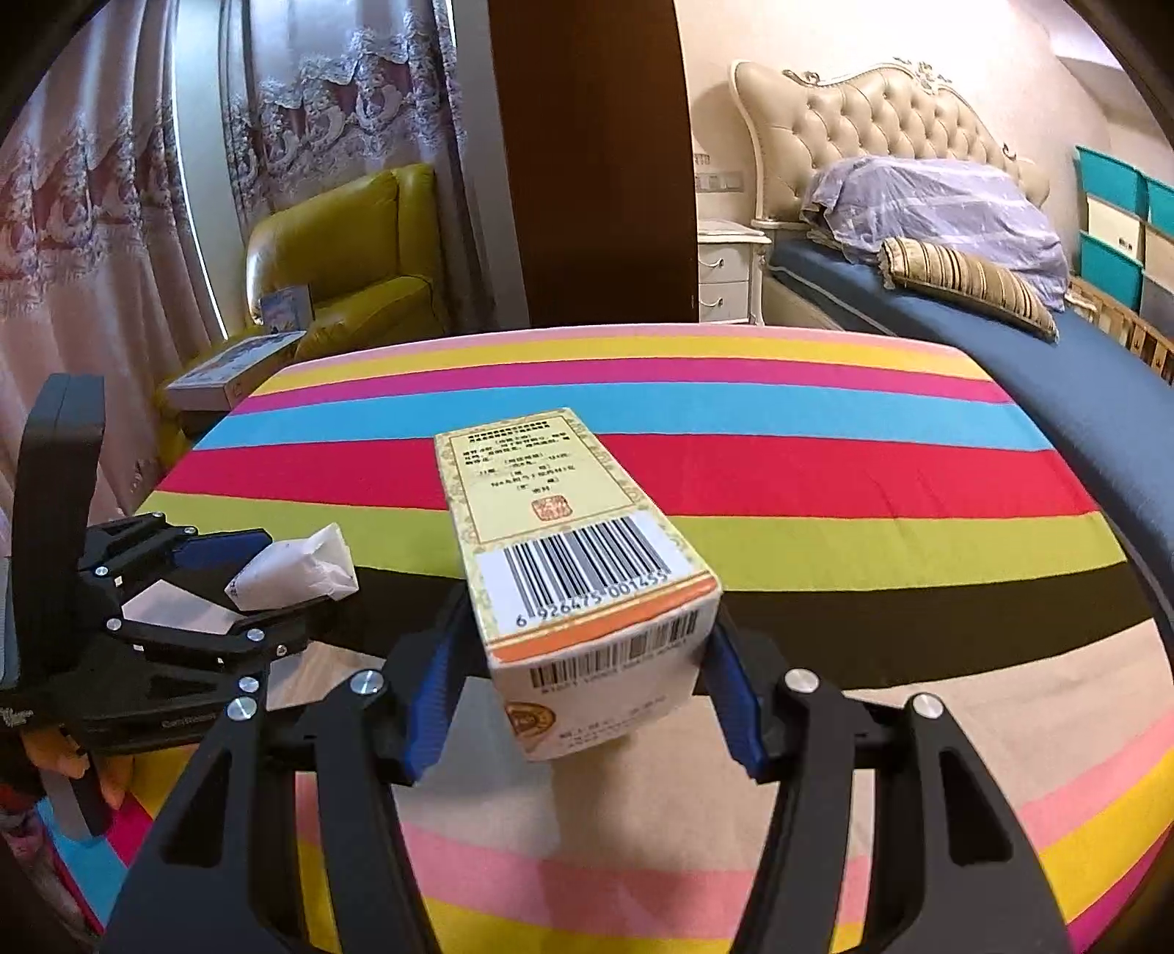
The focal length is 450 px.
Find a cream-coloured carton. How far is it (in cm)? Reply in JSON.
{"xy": [580, 580], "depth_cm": 9.4}
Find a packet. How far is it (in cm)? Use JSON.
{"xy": [294, 569], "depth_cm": 16.6}
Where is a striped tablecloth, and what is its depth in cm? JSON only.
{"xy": [844, 470], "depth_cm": 21.5}
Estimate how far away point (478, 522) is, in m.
0.109
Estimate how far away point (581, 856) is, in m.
0.100
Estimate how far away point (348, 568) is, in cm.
18.0
